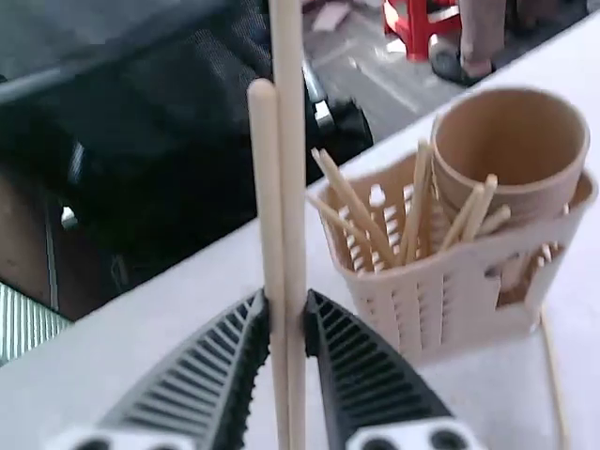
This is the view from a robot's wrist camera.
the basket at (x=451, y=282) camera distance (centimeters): 25
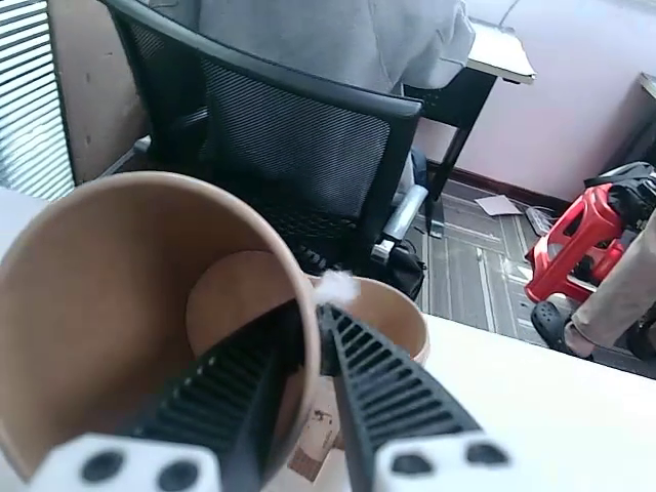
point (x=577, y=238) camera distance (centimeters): 165
